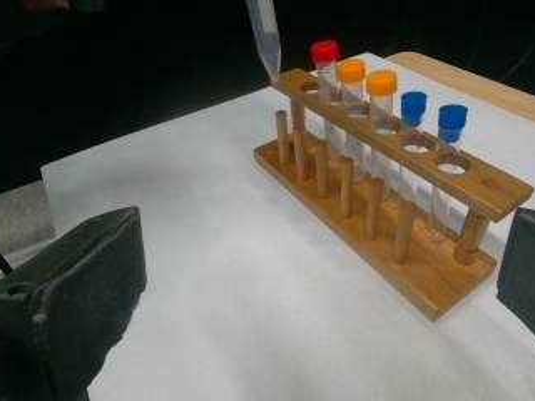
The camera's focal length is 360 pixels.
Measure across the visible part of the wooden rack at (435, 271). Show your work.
Physical size ~ 23.9 cm
Edge pixels: (267, 142), (493, 259)
Apparent size = sqrt((493 - 267)**2 + (259 - 142)**2) = 254 px
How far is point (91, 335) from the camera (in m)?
0.067
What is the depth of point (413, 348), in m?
0.236
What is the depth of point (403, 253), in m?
0.257
